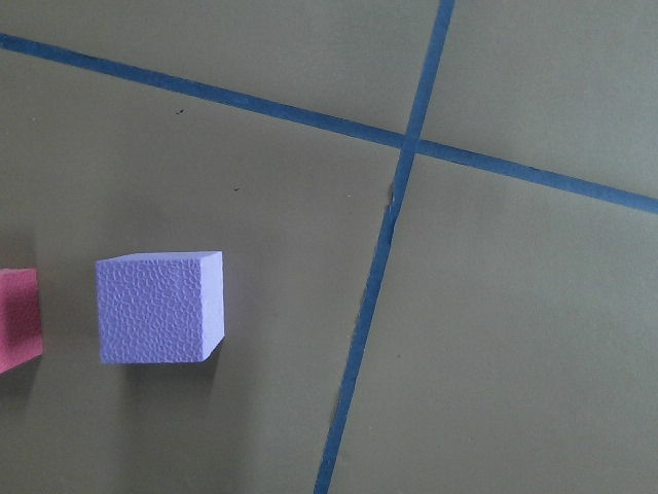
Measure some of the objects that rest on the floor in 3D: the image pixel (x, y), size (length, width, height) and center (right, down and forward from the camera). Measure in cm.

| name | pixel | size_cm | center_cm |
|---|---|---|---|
| purple foam cube | [154, 308] | [6.2, 6.2, 6.2] | [-10.1, 3.3, 30.2] |

